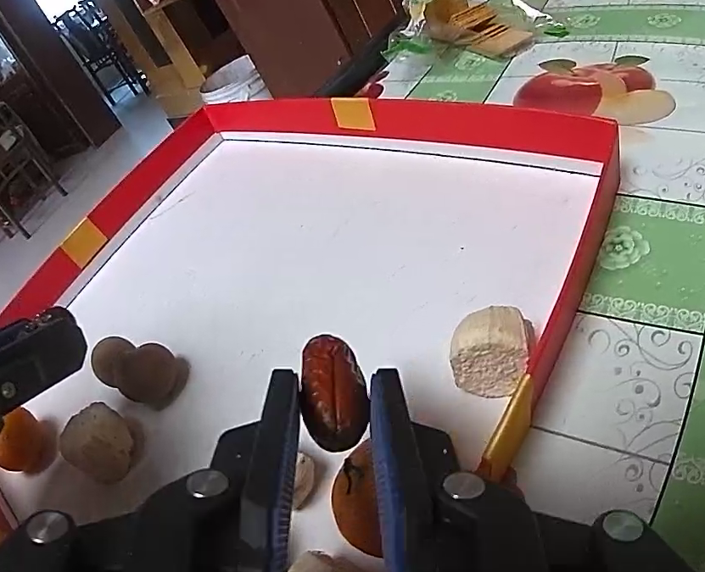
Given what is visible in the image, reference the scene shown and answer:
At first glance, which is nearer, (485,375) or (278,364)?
(485,375)

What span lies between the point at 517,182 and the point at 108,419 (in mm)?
191

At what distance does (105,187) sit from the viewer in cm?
261.7

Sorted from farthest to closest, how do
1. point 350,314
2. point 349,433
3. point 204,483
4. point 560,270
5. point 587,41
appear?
point 587,41 → point 350,314 → point 560,270 → point 349,433 → point 204,483

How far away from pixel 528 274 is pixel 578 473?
0.243 feet

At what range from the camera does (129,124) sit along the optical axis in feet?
10.783

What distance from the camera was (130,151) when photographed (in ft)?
9.357

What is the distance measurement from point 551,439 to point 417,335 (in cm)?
5.9

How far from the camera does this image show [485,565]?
0.062m

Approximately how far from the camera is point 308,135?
0.287m

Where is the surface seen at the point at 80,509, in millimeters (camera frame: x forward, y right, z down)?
(177, -108, 92)

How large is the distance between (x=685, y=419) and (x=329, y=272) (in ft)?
0.481

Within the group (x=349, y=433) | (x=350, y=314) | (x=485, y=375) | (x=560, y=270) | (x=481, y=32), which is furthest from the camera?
(x=481, y=32)

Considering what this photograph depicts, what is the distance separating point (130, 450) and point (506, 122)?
0.668ft

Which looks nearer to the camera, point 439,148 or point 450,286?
point 450,286

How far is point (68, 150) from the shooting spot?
343.7 centimetres

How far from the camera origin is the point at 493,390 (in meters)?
0.152

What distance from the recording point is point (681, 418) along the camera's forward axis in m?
0.125

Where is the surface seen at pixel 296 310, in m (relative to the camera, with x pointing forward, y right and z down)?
(0.208, -0.022, 0.010)

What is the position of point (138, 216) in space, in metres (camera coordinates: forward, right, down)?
(0.303, -0.132, -0.042)

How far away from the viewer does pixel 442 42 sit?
334 millimetres

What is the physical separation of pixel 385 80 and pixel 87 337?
0.837 feet

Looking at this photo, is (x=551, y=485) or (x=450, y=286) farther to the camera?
(x=450, y=286)
